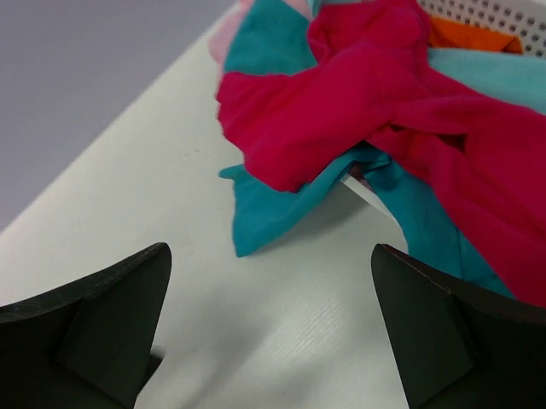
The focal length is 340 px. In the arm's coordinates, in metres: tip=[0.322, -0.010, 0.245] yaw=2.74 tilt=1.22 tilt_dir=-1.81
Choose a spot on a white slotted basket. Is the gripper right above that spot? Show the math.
White slotted basket: at (516, 17)
Going straight down, the gripper lands at: (353, 286)
Offset right in the image: about 0.181 m
Offset up in the image: about 0.242 m
Image right, in the arm's axes = (cos(yaw), sin(yaw)) = (cos(2.74), sin(2.74)) = (-0.920, 0.391)
Image up, in the arm's axes = (-sin(yaw), cos(yaw)) = (-0.391, -0.920)
Move = offset right * image right + offset up * image up = 0.181 * (-0.920, 0.391) + 0.242 * (-0.391, -0.920) = (-0.261, -0.152) m
Goal = tip + move = (0.322, -0.010) + (-0.261, -0.152) = (0.061, -0.162) m
Distance to move = sqrt((-0.261)^2 + (-0.152)^2) = 0.302 m
Lined up (within 0.02 m)? 0.302 >= 0.02, so no
